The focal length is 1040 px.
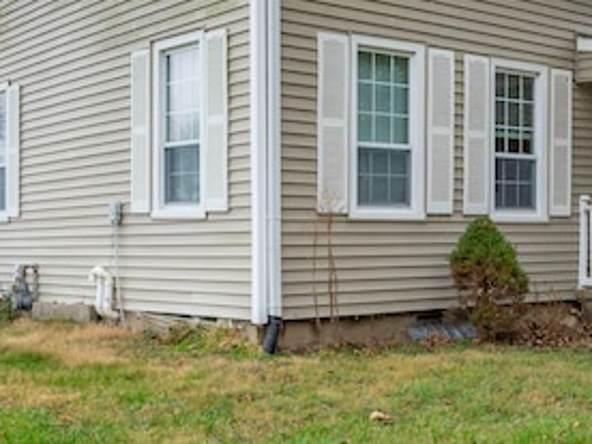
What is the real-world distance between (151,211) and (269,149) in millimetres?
2014

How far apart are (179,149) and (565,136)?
4134 millimetres

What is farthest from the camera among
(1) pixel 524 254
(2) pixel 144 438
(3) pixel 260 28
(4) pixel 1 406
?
(1) pixel 524 254

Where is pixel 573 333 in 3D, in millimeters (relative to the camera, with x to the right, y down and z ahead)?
(2761, 1121, 10256)

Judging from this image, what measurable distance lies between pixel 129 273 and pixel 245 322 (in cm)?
216

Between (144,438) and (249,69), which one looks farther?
(249,69)

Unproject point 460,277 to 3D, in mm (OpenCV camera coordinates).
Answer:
(1557, 533, 9877)

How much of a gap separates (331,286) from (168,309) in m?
1.94

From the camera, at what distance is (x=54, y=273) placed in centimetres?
1272

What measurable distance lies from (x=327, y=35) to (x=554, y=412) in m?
4.52

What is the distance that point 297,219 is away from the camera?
9.33m

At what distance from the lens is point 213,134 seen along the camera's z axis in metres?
9.79

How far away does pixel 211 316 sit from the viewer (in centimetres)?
995

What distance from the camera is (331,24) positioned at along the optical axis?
9523 mm

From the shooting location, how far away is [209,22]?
9.89 meters

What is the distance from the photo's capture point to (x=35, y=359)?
924 centimetres

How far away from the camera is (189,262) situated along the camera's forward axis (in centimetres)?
1023

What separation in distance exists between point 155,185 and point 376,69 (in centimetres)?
251

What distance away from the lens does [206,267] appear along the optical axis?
9966 mm

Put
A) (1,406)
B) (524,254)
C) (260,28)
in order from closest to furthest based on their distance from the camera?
(1,406)
(260,28)
(524,254)

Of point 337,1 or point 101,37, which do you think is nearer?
point 337,1

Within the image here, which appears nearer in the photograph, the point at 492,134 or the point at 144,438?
the point at 144,438

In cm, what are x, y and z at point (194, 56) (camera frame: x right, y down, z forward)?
(-99, -162, 1034)
